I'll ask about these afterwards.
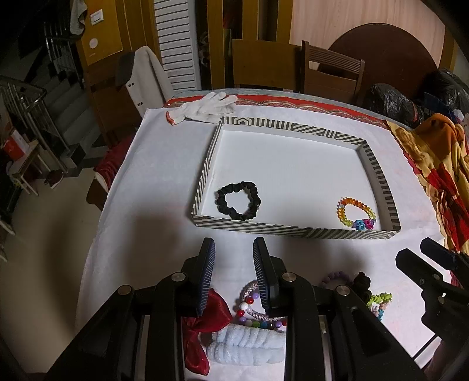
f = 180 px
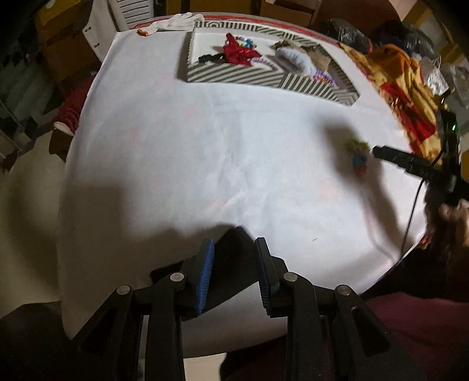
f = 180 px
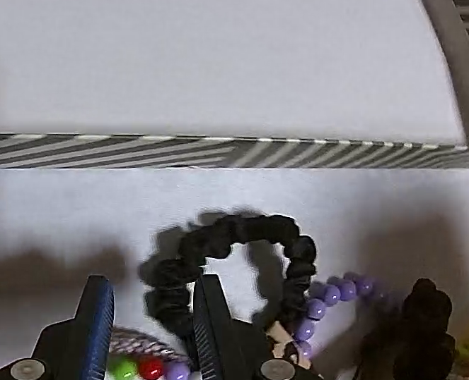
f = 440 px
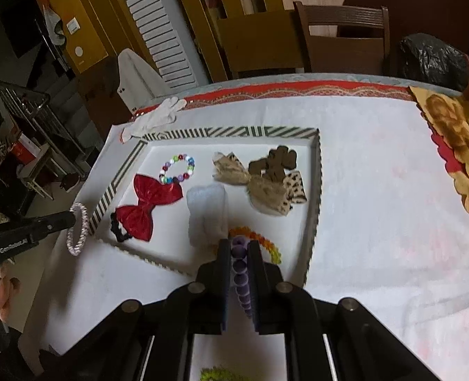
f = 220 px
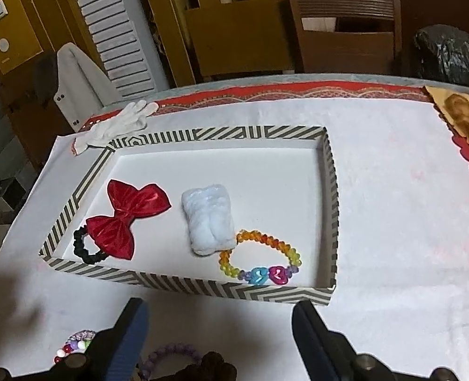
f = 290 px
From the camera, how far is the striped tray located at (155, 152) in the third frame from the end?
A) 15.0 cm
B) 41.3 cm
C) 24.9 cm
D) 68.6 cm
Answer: A) 15.0 cm
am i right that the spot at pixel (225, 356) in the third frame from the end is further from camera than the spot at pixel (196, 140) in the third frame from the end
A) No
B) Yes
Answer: A) No
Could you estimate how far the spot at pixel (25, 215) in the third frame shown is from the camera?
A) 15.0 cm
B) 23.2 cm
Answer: A) 15.0 cm
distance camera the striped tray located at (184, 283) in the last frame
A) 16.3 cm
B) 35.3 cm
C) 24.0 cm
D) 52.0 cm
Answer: C) 24.0 cm
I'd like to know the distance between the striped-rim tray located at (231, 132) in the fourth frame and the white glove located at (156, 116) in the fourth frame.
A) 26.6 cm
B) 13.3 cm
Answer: A) 26.6 cm
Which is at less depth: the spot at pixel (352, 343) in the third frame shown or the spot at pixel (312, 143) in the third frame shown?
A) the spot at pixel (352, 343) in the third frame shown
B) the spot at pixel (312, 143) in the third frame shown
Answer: B) the spot at pixel (312, 143) in the third frame shown
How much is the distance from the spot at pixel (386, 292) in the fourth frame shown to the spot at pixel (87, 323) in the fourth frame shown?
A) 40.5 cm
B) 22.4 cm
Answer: A) 40.5 cm
